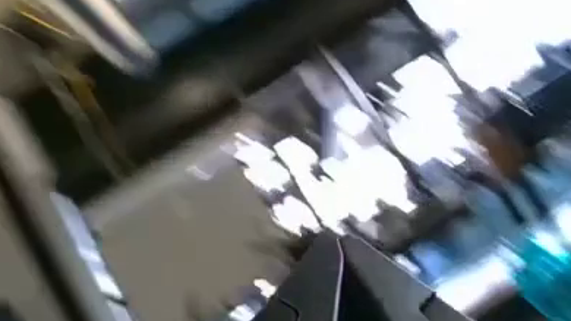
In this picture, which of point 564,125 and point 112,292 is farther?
point 112,292

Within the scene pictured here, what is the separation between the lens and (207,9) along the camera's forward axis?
313.8cm

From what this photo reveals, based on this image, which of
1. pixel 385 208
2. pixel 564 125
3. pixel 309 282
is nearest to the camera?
pixel 309 282

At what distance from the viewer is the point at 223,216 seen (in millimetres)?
3360

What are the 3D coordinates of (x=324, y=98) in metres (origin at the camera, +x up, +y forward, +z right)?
(0.424, 3.313, 0.273)

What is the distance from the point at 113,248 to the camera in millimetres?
3349

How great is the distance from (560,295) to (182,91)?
309.1 centimetres

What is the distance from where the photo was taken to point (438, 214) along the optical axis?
3.028 meters

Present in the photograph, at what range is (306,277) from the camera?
0.080 m

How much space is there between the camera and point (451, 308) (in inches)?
2.71

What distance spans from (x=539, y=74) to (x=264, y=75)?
1.720 m

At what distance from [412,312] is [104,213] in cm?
359.6

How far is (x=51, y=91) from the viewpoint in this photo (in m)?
3.482

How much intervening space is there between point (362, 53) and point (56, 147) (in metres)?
2.259

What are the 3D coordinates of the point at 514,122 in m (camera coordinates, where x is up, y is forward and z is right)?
(0.202, 2.493, 1.220)

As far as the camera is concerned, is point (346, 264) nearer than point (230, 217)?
Yes

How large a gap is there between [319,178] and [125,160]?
1.403m

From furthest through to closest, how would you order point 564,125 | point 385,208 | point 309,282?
point 385,208 → point 564,125 → point 309,282

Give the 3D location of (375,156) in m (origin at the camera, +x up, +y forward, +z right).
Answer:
(0.028, 3.217, 0.614)

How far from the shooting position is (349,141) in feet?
10.706

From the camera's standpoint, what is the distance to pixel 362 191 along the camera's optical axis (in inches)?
127.19

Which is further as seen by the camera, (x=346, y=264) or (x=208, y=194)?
(x=208, y=194)

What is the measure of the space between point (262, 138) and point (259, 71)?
0.468 m
